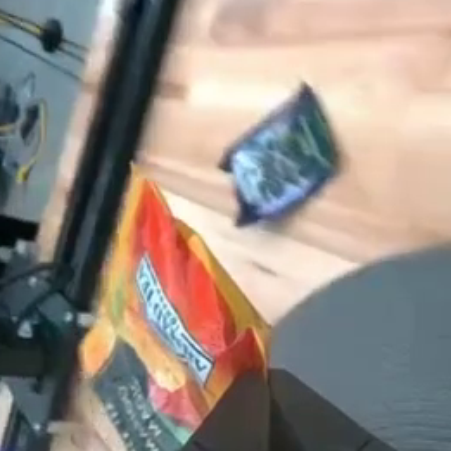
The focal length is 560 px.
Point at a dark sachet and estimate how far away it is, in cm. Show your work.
Location: (280, 151)
Opposite edges: (237, 200), (329, 122)
Size in the image = sqrt((329 - 237)^2 + (200 - 122)^2) = 121 px
Actual size ≈ 6.9 cm
Distance = focal length * actual size / size in the image = 560 * 6.9 / 121 = 31.9 cm
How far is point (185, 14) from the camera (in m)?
0.460
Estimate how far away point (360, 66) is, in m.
0.301
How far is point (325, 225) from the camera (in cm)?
30.4
